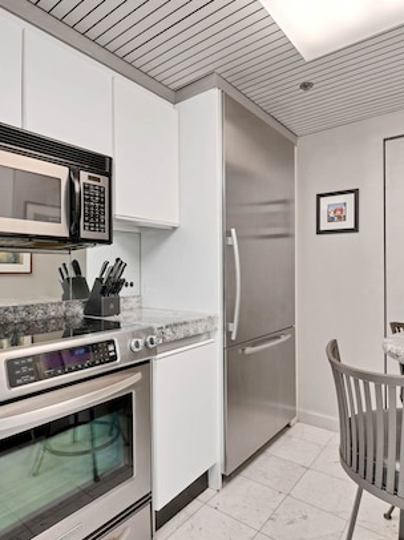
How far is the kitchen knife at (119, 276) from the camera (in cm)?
194.9
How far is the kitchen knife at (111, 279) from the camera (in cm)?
193.5
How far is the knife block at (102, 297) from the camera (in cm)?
190.8
